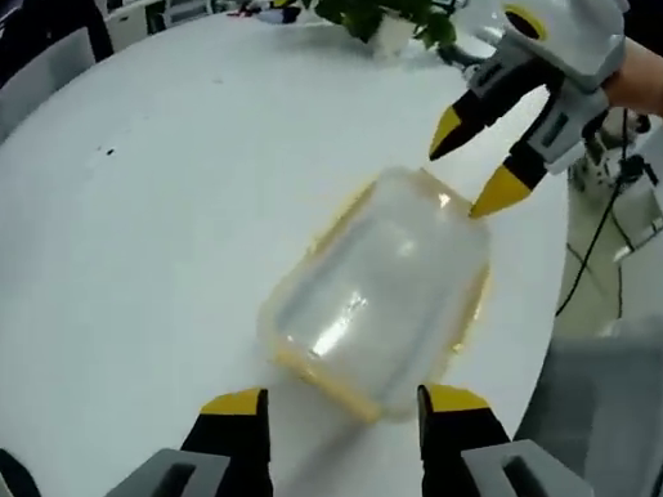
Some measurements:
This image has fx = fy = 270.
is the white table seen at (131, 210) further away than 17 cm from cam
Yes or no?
Yes
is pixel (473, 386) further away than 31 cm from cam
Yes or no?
No
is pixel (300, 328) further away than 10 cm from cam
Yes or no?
Yes
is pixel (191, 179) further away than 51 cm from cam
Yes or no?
No
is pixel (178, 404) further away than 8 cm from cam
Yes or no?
Yes
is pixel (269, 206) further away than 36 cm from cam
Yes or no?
No
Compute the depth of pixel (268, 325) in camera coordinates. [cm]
Its depth is about 20.7 cm.
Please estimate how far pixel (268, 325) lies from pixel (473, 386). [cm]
roughly 19.1 cm
